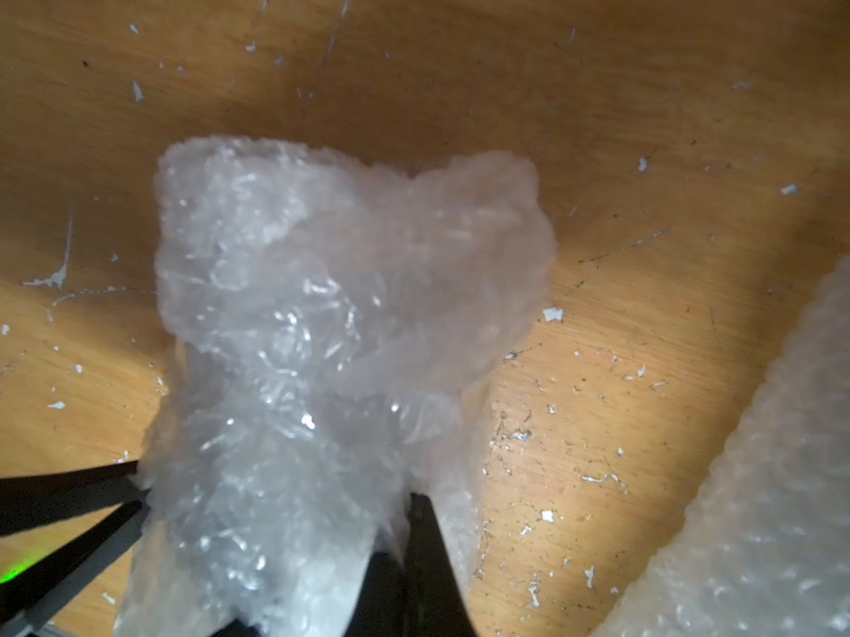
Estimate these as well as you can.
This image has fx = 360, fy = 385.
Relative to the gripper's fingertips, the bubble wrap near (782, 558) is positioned 10 centimetres right, 1 centimetre down and 1 centimetre back.
